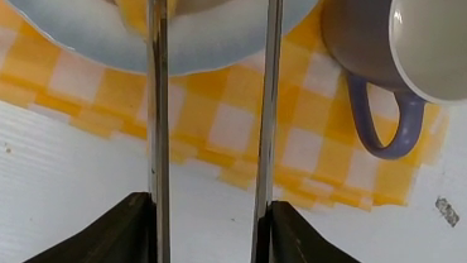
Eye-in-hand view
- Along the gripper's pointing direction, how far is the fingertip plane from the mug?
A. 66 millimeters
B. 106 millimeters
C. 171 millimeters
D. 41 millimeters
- C
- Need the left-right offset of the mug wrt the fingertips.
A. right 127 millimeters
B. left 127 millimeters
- A
